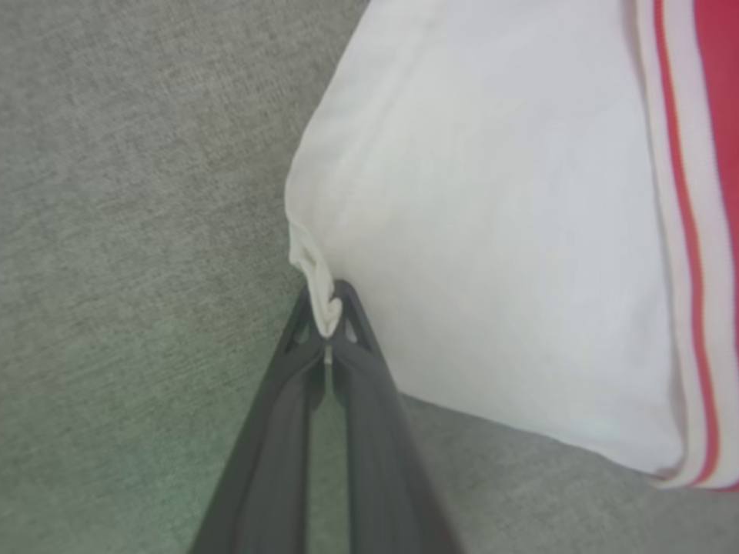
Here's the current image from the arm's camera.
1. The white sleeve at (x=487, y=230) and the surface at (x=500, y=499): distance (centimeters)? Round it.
Somewhere around 7 centimeters.
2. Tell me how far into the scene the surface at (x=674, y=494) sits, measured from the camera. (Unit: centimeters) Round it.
About 12 centimeters.
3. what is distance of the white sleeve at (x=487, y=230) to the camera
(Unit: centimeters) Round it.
Close to 10 centimeters.
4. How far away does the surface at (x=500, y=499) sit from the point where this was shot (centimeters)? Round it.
The depth is 11 centimeters.
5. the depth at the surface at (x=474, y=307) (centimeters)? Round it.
Somewhere near 10 centimeters.
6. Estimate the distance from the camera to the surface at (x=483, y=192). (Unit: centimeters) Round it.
The camera is 10 centimeters from the surface at (x=483, y=192).
